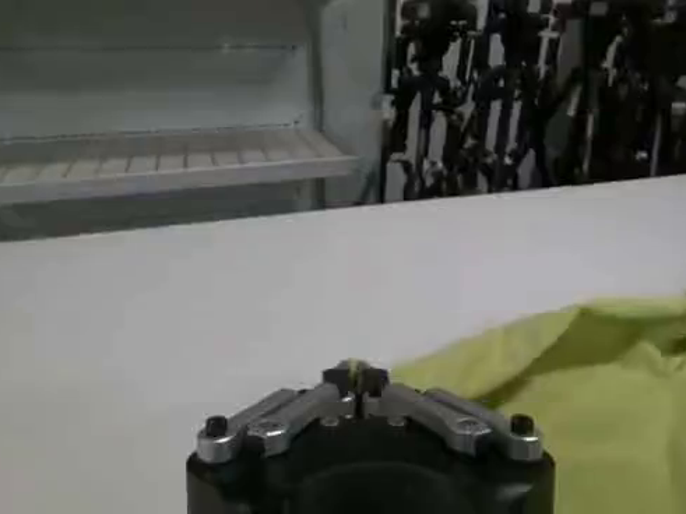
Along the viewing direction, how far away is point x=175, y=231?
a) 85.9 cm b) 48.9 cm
b
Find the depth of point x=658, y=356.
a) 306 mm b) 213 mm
a
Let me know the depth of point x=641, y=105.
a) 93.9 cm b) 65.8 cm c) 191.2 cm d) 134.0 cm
d
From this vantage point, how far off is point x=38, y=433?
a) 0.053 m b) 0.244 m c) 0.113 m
b
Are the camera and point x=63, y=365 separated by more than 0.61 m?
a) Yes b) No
b
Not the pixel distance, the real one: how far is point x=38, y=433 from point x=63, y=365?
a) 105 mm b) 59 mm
b
